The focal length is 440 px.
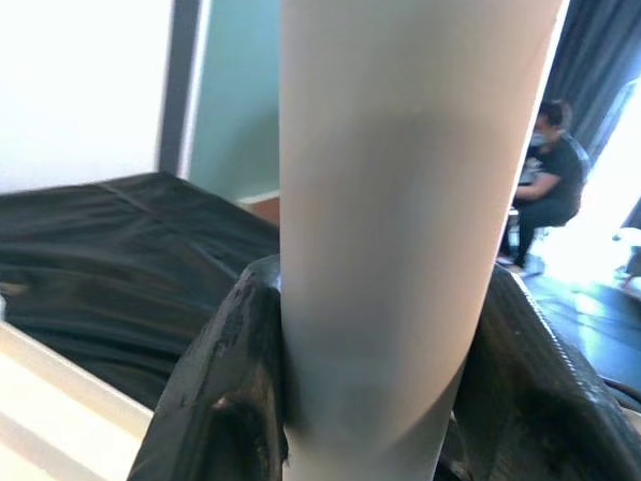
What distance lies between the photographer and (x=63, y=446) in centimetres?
31.5

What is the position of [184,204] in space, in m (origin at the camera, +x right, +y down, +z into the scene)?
(-0.249, -0.065, 0.801)

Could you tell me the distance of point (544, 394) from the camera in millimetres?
55

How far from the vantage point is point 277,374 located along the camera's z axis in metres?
0.07

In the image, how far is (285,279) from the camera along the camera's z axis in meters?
0.07

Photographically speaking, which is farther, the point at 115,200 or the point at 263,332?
the point at 115,200

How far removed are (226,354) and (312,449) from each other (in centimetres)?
2.6

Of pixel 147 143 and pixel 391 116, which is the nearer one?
pixel 391 116

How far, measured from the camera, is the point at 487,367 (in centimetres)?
6.3

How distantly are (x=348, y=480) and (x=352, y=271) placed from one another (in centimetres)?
4.0

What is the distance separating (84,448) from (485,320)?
1.148 feet

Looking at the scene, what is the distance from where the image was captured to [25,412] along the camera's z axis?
0.33m

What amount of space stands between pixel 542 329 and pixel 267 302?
4.2cm

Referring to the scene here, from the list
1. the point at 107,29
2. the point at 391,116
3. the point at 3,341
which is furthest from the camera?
the point at 107,29

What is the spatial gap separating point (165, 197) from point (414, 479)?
2.645ft

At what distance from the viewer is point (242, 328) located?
6.5 cm

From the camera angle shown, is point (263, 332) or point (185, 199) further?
point (185, 199)

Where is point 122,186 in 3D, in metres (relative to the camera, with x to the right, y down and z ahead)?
(-0.370, -0.101, 0.820)

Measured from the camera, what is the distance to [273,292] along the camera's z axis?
7.4 centimetres

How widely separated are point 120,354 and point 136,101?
564mm

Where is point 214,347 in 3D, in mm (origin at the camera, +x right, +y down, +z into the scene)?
(-15, 15, 62)

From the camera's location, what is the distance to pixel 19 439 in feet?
1.02

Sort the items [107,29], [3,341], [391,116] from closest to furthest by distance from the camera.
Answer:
[391,116] < [3,341] < [107,29]
